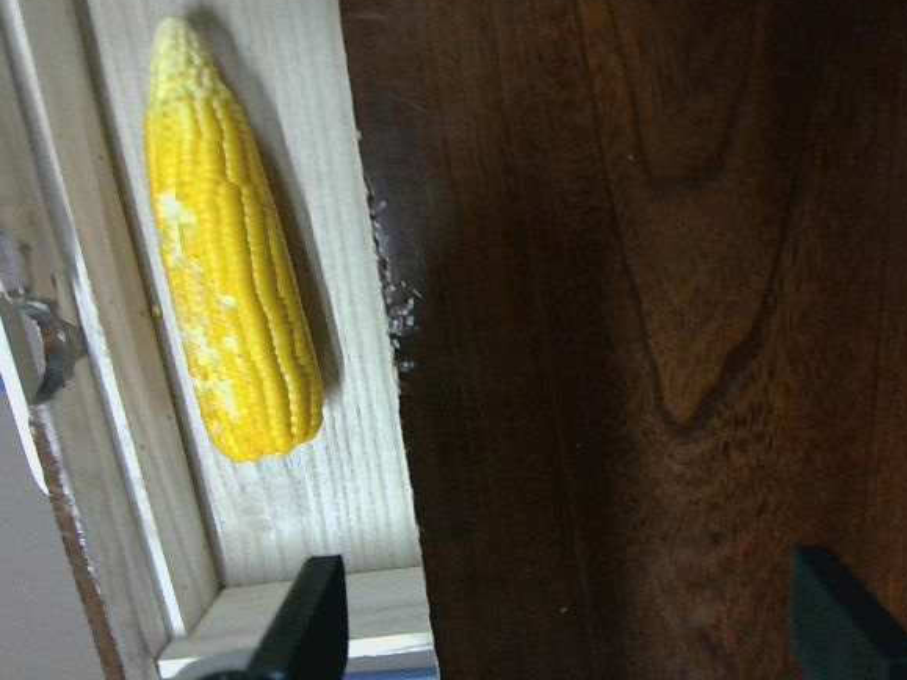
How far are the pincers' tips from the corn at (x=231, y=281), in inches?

around 7.3 in

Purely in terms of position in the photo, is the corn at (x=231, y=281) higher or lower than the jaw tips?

higher

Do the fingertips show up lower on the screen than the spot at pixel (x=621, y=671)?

no

